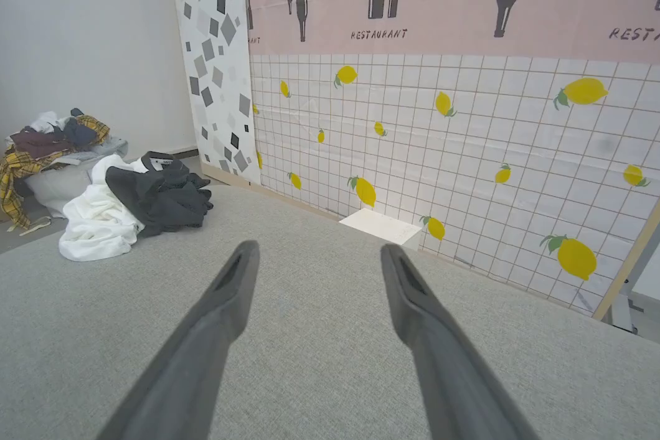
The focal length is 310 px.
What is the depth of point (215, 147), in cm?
152.5
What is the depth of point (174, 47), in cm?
172.4
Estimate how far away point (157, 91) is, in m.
1.75
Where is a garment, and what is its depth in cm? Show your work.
Location: (116, 211)
Edges: (100, 259), (103, 158)
Apparent size = √((103 − 100)² + (259 − 158)²) = 101 px
Real size ≈ 15.1 cm
Depth = focal length × real size ÷ apparent size = 310 × 15.1 ÷ 101 = 46.3 cm
